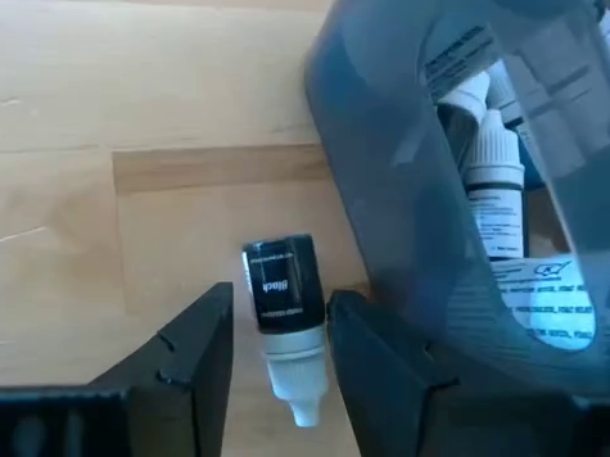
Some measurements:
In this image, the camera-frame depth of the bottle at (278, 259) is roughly 0.102 metres.
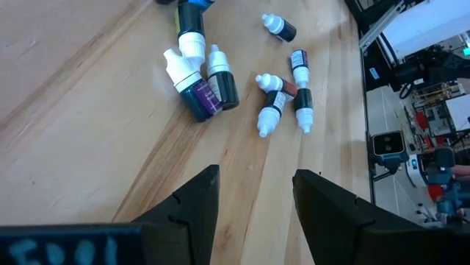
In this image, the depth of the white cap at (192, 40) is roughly 0.126 metres.
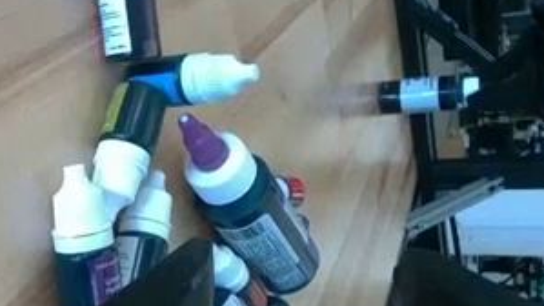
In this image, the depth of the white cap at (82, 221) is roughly 0.145 metres.
